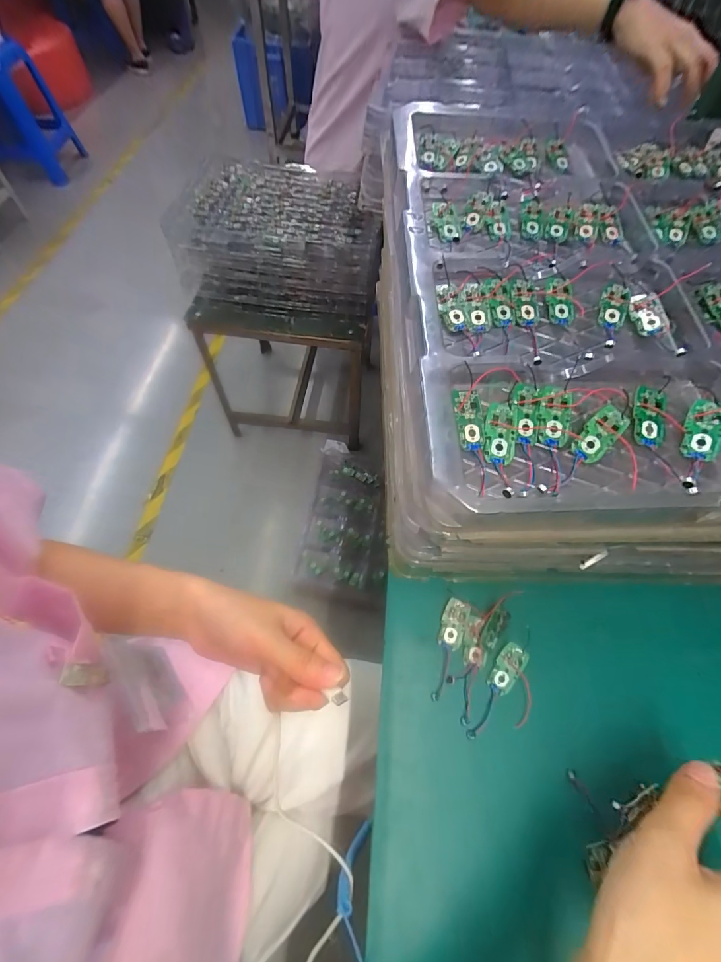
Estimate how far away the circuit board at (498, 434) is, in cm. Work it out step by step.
Opposite edges: (501, 402), (499, 467)
Actual size ≈ 4.0 cm
Size in the image = √((501 − 499)² + (467 − 402)²) = 65 px
Focal length ≈ 390 px
Depth = focal length × actual size / size in the image = 390 × 4.0 / 65 = 24.0 cm
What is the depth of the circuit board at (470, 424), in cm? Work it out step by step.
Opposite edges: (464, 390), (474, 451)
Actual size ≈ 3.9 cm
Size in the image = √((474 − 464)² + (451 − 390)²) = 62 px
Depth = focal length × actual size / size in the image = 390 × 3.9 / 62 = 24.5 cm
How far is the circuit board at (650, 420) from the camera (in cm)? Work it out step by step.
Opposite edges: (649, 387), (647, 447)
Actual size ≈ 3.7 cm
Size in the image = √((649 − 647)² + (447 − 387)²) = 60 px
Depth = focal length × actual size / size in the image = 390 × 3.7 / 60 = 24.1 cm
